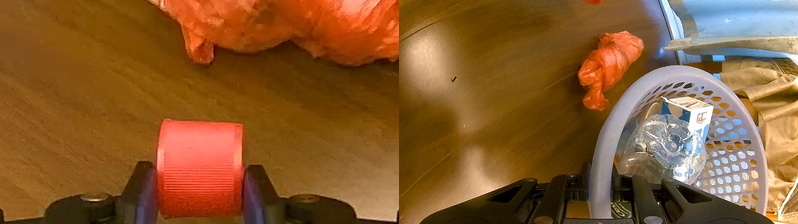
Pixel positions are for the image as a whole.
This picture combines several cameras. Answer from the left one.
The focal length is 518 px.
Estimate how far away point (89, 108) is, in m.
0.264
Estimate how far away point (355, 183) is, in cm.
21.8
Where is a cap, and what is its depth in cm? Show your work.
Location: (199, 168)
Edges: (199, 121), (199, 216)
Size in pixels = 216 − 121 = 95 px
Actual size ≈ 2.8 cm
Distance = focal length × actual size / size in pixels = 518 × 2.8 / 95 = 15.3 cm
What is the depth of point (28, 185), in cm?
24.4
